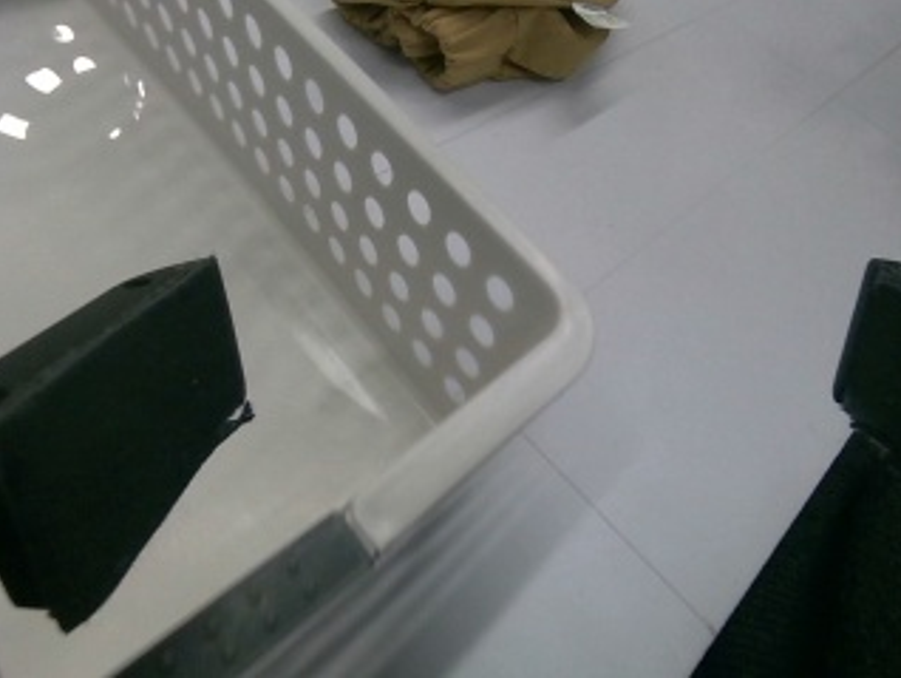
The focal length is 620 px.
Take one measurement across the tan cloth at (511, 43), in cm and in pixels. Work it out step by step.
True size: about 10.2 cm
Edges: (381, 43), (599, 43)
Size in the image = 599 - 381 = 218 px
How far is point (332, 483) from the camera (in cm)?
18.0
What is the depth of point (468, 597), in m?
0.174
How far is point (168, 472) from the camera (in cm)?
7.4
